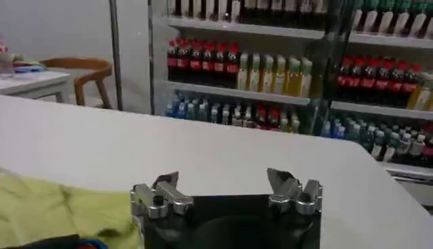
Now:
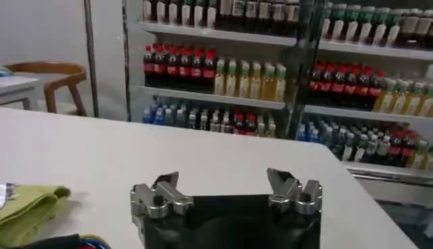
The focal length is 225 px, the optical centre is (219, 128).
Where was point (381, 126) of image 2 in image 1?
[415, 124]
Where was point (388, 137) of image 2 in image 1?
[423, 136]
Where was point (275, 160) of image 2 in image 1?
[305, 158]
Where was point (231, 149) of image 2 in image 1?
[259, 145]
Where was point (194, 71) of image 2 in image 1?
[217, 66]
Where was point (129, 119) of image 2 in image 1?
[152, 113]
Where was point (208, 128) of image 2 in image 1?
[230, 123]
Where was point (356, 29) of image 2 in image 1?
[392, 20]
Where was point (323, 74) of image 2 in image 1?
[352, 68]
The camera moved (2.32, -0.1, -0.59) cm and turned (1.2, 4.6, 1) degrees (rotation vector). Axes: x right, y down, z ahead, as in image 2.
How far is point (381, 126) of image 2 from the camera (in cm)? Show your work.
Match in image 1: (415, 124)
Lens distortion: small
Without the rotation = (415, 124) rotated by (-1.2, -4.6, -1) degrees = (385, 126)
Parallax in x = 385 - 381 = 4 px, too small to triangulate
Depth by eye ≈ 150.1 cm
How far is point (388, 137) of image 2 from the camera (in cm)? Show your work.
Match in image 1: (423, 136)
Lens distortion: small
Without the rotation = (423, 136) rotated by (-1.2, -4.6, -1) degrees = (393, 137)
Parallax in x = 393 - 388 = 5 px, too small to triangulate
Depth by eye ≈ 136.9 cm
